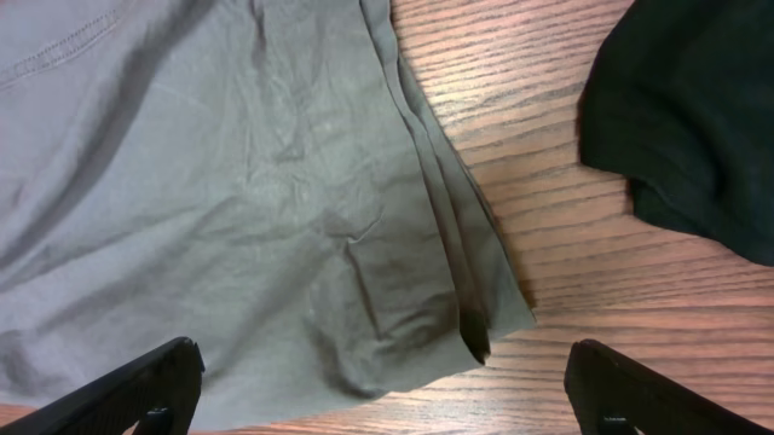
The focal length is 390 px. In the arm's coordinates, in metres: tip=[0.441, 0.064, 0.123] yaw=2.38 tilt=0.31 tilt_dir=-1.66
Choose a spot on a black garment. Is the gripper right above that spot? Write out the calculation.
Black garment: at (679, 100)
Spot straight below the gripper: (430, 236)
Error right in the picture: about 0.107 m
Error up in the picture: about 0.070 m
Picture right, in the arm's axes = (cos(yaw), sin(yaw)) = (cos(2.38), sin(2.38)) = (-0.724, 0.690)
Picture up, in the arm's axes = (-sin(yaw), cos(yaw)) = (-0.690, -0.724)
Move = error right * picture right + error up * picture up = 0.107 * (-0.724, 0.690) + 0.070 * (-0.690, -0.724) = (-0.126, 0.023) m
New position = tip + move = (0.441, 0.064) + (-0.126, 0.023) = (0.315, 0.087) m
Distance to move = sqrt((-0.126)^2 + 0.023^2) = 0.128 m
Lined up (within 0.02 m)? 0.128 >= 0.02, so no
